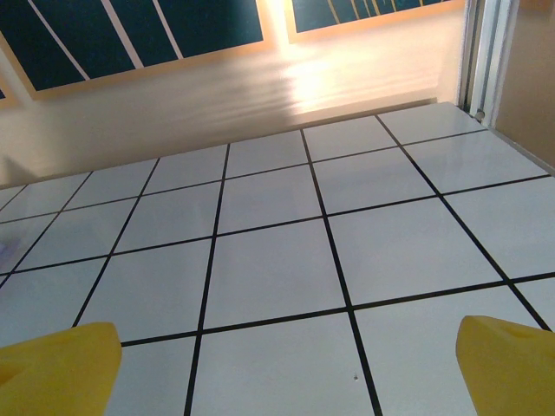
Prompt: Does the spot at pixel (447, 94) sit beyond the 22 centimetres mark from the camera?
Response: yes

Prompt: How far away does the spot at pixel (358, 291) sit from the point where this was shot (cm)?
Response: The range from the camera to the spot at pixel (358, 291) is 23.0 centimetres.

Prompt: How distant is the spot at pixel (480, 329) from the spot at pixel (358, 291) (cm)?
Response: The Euclidean distance from the spot at pixel (358, 291) to the spot at pixel (480, 329) measures 15.0 centimetres.

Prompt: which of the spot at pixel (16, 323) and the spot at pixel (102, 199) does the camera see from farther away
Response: Given the spot at pixel (16, 323) and the spot at pixel (102, 199), the farther one from the lens is the spot at pixel (102, 199).

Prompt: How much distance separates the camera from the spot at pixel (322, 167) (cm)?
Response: Seen from the camera, the spot at pixel (322, 167) lies at a depth of 36.9 centimetres.

